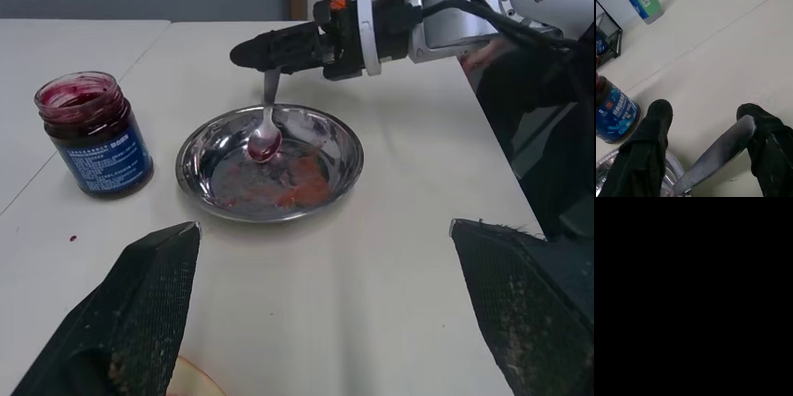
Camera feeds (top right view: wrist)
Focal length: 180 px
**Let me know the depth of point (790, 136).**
0.068 m.

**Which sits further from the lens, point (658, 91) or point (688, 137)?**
Point (658, 91).

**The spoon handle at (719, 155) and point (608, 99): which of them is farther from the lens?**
Point (608, 99).

